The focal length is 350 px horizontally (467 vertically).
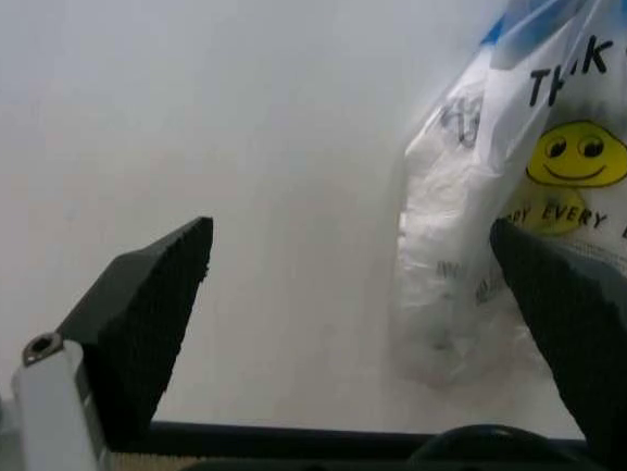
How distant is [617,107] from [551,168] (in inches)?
2.96

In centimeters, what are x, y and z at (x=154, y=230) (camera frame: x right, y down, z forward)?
(-21.6, -0.6, 48.2)

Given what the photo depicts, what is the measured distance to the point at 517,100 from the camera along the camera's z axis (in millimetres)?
385

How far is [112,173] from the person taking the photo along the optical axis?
0.464 m

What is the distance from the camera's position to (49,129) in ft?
1.479

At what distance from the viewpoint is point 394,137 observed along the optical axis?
0.438 m

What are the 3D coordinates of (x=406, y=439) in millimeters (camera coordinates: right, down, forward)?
(150, 244, 558)

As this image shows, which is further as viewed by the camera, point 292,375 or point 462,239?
point 292,375

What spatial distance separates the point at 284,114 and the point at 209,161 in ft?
0.355

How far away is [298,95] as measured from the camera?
0.429m

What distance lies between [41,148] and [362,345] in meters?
0.476

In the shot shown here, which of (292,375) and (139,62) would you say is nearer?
(139,62)

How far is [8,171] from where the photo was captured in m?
0.467

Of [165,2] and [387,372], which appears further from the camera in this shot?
[387,372]

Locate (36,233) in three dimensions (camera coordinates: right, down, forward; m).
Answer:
(-0.384, -0.002, 0.490)

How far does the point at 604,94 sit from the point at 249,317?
480 millimetres

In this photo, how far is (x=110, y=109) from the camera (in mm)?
442

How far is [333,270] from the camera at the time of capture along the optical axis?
1.603 feet

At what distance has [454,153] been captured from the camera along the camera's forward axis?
0.403 metres

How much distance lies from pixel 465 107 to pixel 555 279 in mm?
347

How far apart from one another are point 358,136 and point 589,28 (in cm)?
26.0
